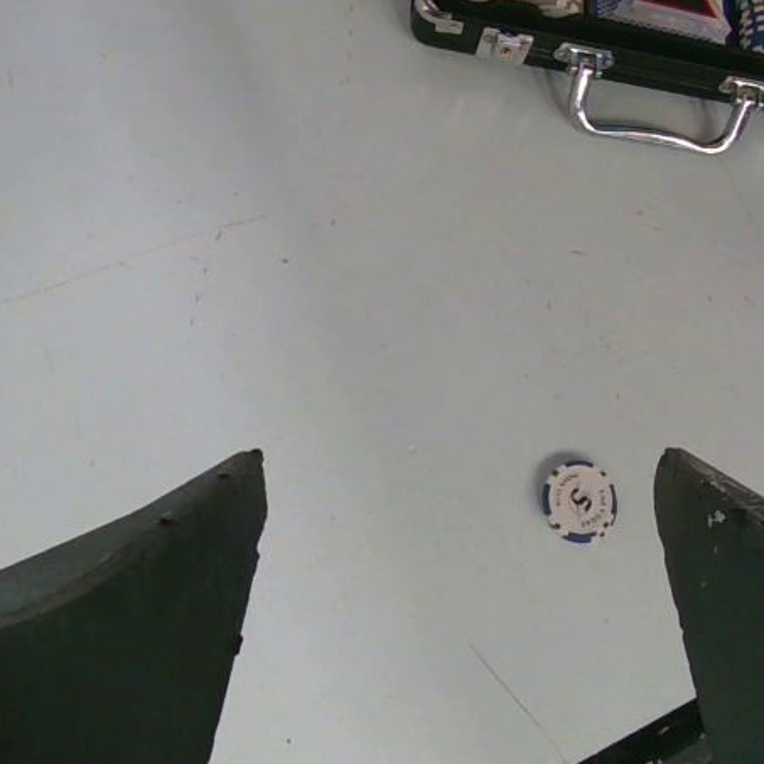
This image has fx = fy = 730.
lateral gap to the silver handle at column 592, row 61 (centimetres) = right 7.3
the silver handle at column 592, row 61 distance from lens (centimetres) = 40.3
